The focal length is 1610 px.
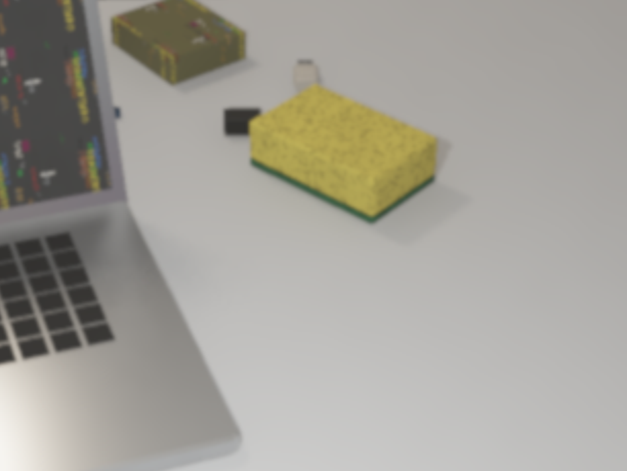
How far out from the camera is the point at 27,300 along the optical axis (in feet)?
3.093

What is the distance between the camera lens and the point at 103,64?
3.314ft

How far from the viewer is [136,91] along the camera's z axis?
116.6 centimetres

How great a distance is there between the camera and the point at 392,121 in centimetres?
107.1

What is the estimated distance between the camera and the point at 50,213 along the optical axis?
1.015 meters

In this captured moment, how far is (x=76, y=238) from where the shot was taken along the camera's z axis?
3.266 ft

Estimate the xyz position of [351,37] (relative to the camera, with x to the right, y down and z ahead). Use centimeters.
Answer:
(2.9, -15.3, 123.8)

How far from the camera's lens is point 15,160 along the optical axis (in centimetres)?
100.1

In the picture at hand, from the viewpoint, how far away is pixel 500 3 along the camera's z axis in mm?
1290

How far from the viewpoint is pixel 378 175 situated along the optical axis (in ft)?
3.341
